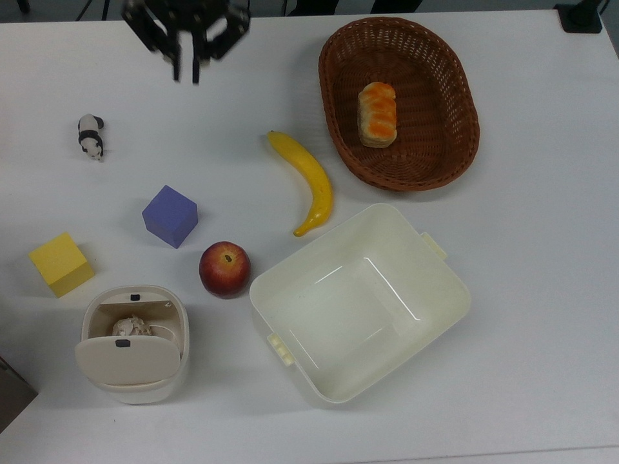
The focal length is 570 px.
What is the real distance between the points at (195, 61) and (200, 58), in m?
0.010
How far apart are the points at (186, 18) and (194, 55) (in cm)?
4.8
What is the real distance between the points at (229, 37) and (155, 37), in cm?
8.3
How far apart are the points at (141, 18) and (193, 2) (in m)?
0.078
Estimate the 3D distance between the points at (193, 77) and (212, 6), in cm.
10.2
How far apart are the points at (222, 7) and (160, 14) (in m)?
0.065
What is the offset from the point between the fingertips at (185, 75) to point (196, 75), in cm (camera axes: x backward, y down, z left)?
1.3, 0.3, -1.4
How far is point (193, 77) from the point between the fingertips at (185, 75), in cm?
2.0
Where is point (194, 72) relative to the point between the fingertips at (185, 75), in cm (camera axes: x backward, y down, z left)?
2.1, 0.2, -1.2
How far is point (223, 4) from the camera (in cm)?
56.2
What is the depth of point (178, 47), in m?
0.638
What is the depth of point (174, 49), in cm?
61.6
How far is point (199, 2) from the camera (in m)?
0.534
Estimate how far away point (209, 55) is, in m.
0.617
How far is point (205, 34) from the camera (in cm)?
60.7
